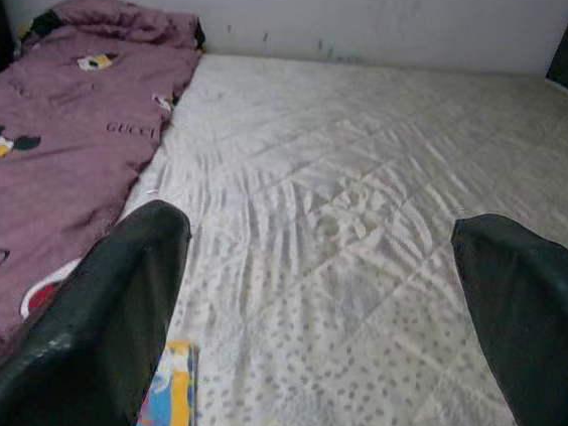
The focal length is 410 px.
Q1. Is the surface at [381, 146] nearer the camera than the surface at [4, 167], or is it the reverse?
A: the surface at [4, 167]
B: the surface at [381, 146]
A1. A

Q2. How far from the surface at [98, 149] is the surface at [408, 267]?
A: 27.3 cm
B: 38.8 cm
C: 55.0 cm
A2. C

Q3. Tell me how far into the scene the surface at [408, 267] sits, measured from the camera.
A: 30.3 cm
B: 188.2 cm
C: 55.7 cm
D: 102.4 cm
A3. C

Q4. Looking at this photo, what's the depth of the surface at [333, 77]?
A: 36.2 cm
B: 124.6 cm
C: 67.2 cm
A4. B

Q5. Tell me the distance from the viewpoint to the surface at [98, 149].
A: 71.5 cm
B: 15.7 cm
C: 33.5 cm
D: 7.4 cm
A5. A

